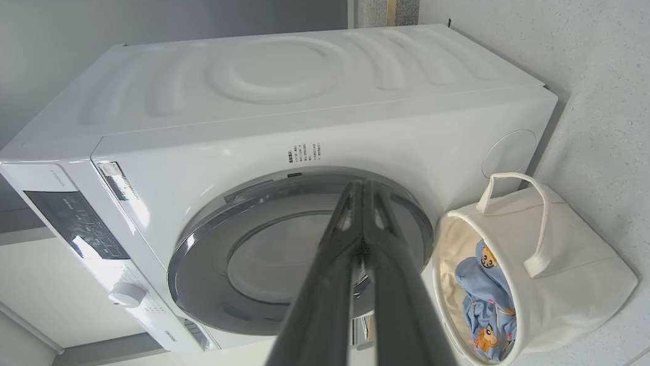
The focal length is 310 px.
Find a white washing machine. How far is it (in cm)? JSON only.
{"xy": [184, 162], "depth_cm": 42.3}
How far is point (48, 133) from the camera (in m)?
0.40
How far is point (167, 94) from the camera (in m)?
0.48
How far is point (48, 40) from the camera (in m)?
0.94
